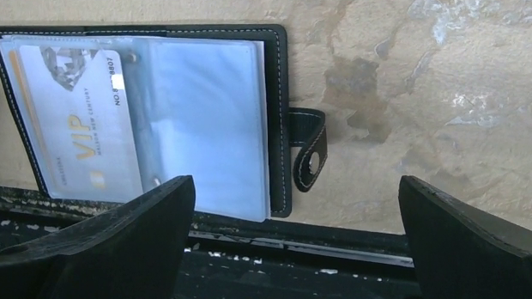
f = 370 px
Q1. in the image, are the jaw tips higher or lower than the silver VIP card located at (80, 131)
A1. The jaw tips are lower in the image.

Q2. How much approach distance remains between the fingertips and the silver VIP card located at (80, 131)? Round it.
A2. 0.05 metres from the fingertips.

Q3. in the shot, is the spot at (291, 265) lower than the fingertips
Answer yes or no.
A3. Yes.

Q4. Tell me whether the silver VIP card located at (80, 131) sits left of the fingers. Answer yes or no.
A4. yes

